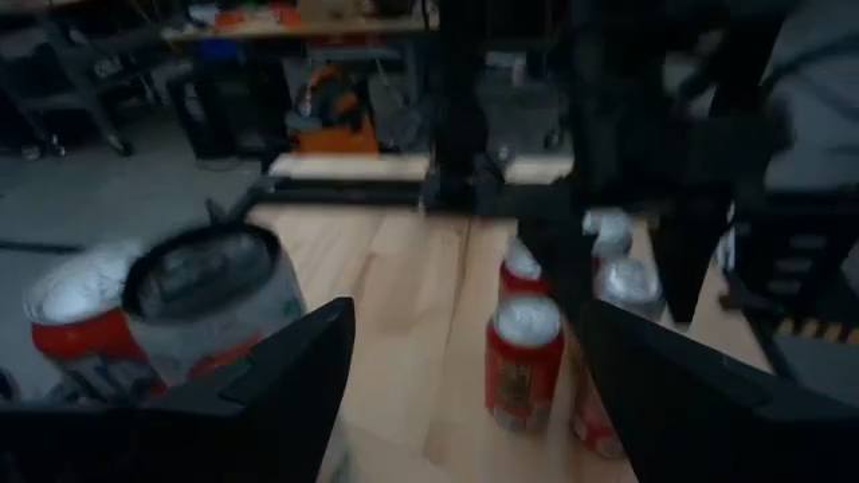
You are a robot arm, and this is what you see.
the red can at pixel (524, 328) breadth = 6.1cm
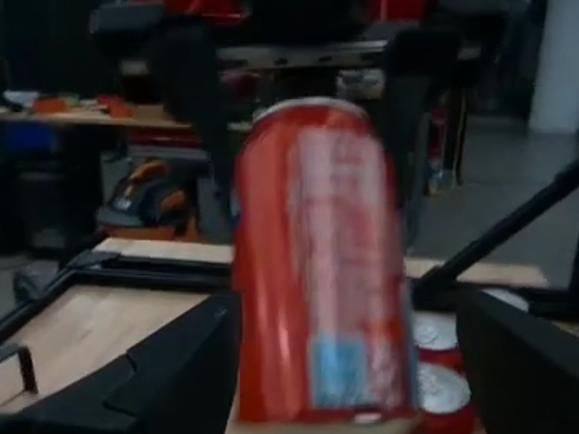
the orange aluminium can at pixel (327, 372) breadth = 6.2cm
